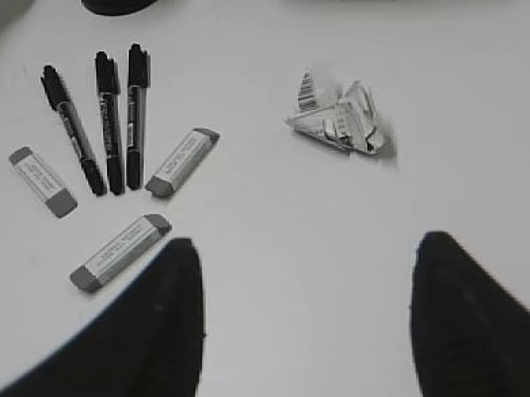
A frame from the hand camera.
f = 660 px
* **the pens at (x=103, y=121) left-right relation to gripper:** left
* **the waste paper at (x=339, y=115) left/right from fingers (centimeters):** right: 2.5
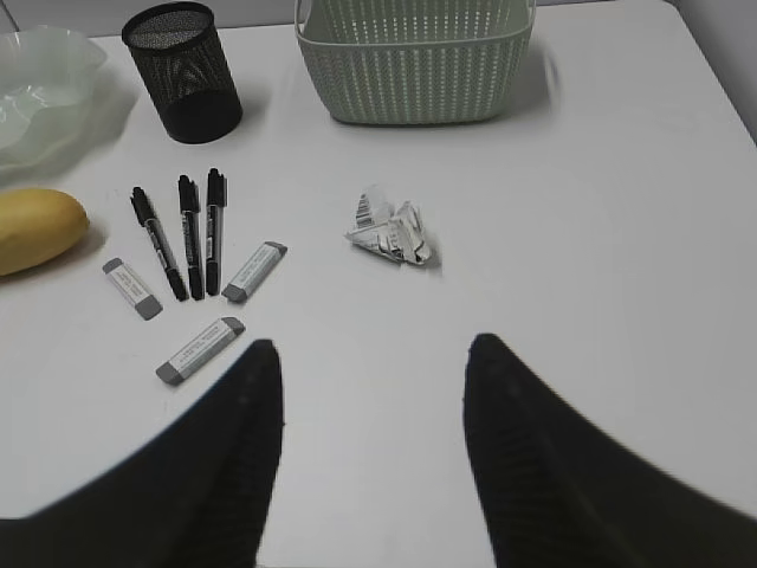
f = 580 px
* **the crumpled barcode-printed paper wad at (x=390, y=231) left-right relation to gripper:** right
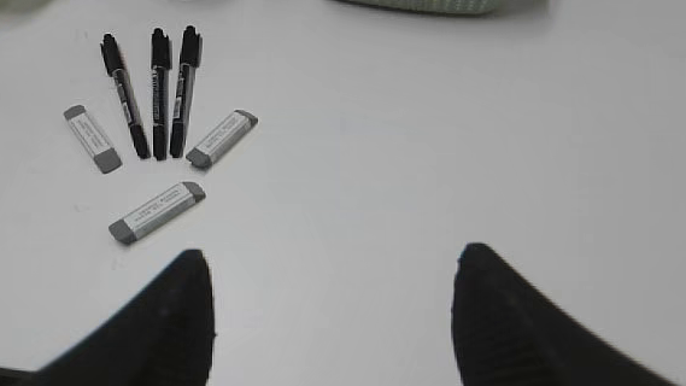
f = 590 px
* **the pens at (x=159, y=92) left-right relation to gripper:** left
